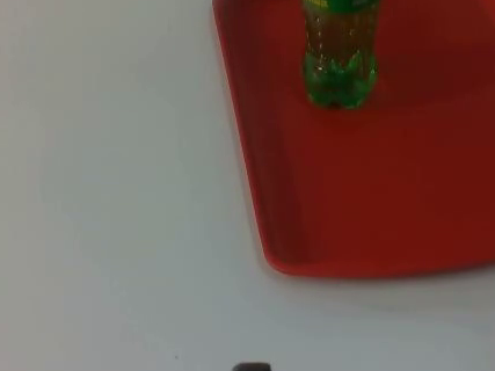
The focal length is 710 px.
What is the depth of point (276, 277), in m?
0.475
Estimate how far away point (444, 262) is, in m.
0.464
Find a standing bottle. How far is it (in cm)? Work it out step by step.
Location: (341, 19)
Edges: (305, 16), (377, 16)
Apparent size = 377 - 305 = 72 px
Physical size ≈ 5.2 cm
Depth = focal length × physical size / apparent size = 710 × 5.2 / 72 = 51.3 cm
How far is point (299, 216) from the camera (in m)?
0.505
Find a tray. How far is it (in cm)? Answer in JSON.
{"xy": [460, 181], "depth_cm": 51.9}
